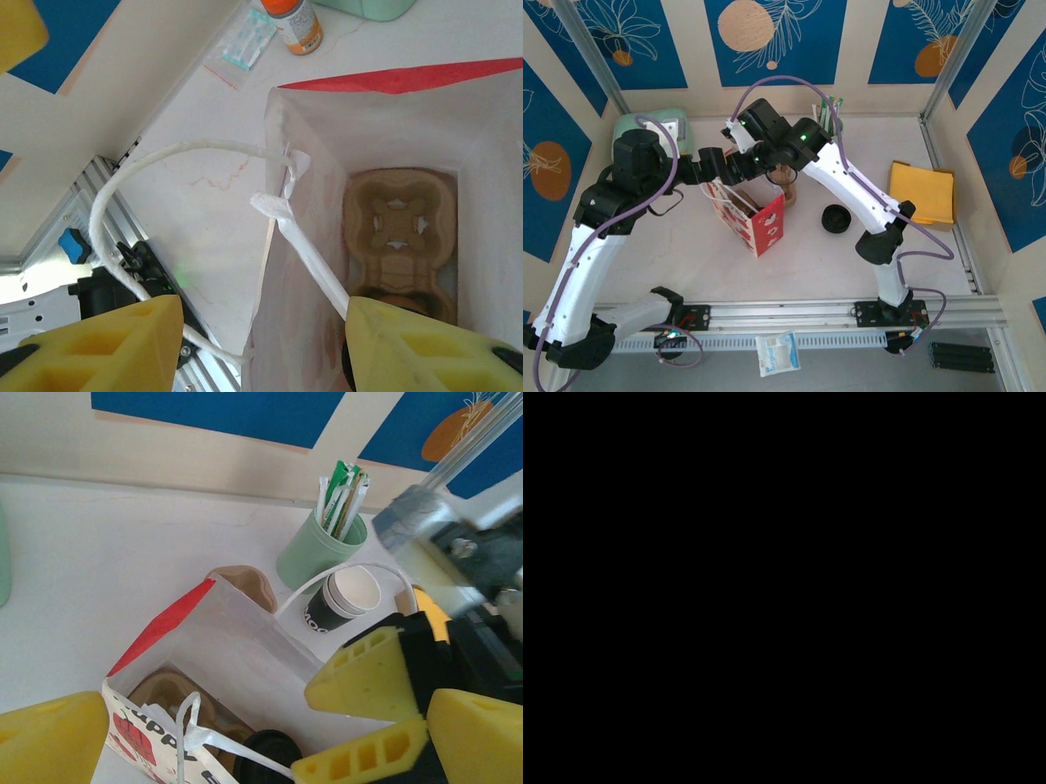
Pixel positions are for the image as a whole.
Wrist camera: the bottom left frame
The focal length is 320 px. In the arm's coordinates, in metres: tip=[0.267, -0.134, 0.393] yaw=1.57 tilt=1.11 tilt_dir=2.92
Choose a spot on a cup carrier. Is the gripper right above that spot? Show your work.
Cup carrier: at (156, 689)
Spot straight below the gripper: (181, 763)
Gap right in the image ≈ -0.010 m
Gap up in the image ≈ 0.103 m
Image right, in the arm's axes = (cos(yaw), sin(yaw)) = (cos(1.57), sin(1.57)) = (0.001, 1.000)
Image up, in the arm's axes = (-sin(yaw), cos(yaw)) = (-1.000, 0.001)
Move = gap right × image right + gap up × image up = -0.010 × (0.001, 1.000) + 0.103 × (-1.000, 0.001) = (-0.103, -0.010) m
Goal = tip + move = (0.267, -0.134) + (-0.103, -0.010) = (0.164, -0.144) m
Length of the move = √((-0.103)² + (-0.010)²) = 0.103 m
Lined up (within 0.02 m)? 0.103 ≥ 0.02, so no
